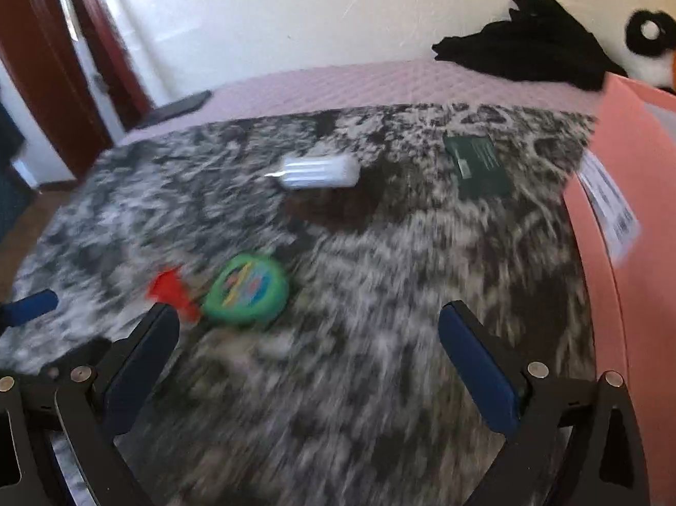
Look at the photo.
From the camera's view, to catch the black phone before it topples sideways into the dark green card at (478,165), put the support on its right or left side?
right
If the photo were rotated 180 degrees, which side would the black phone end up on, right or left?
right
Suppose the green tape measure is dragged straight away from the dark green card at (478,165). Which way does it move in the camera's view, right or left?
left
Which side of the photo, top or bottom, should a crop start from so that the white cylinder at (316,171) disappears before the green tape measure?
top
